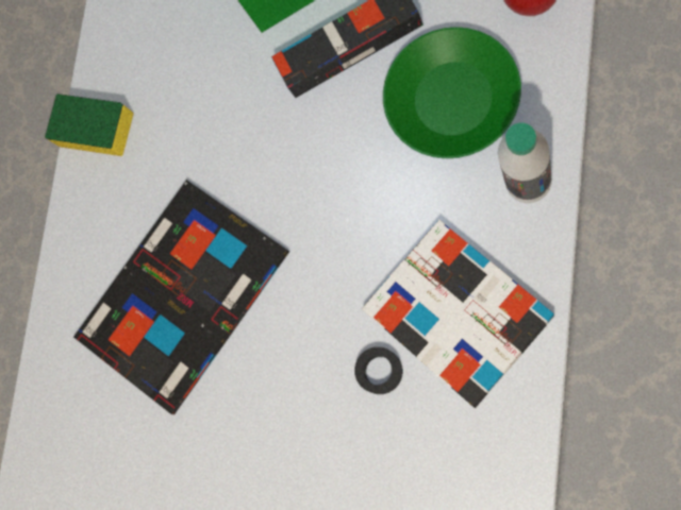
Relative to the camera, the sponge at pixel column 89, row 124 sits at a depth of 120.7 centimetres.
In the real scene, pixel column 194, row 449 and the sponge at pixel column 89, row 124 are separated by 41.5 centimetres, point to point.
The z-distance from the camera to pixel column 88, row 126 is 120.7 centimetres.
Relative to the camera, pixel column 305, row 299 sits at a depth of 113.5 centimetres.
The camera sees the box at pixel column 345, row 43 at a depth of 115.1 centimetres.
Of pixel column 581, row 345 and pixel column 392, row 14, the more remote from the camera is pixel column 581, row 345.
